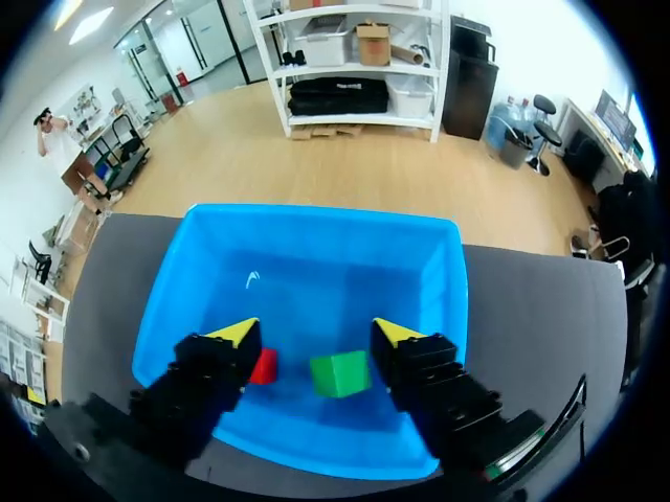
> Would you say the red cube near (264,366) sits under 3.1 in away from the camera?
nope
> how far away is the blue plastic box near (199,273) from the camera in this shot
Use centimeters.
19.4 cm from the camera.
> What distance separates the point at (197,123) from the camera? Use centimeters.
Roughly 209.1 cm from the viewpoint.
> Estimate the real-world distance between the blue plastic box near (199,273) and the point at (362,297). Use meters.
They're about 0.158 m apart.
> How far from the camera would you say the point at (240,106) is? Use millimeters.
The camera is 2063 mm from the point at (240,106).
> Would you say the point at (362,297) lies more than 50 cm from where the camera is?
nope
